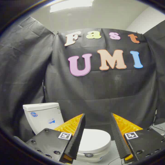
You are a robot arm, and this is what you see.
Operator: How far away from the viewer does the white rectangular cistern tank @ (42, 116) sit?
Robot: 436 millimetres
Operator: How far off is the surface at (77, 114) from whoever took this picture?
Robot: 803 millimetres
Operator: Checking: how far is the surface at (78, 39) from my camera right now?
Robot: 942 millimetres
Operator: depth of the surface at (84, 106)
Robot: 809 millimetres
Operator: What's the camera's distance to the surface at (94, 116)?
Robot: 762 millimetres
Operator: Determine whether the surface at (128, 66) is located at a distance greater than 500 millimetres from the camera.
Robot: yes
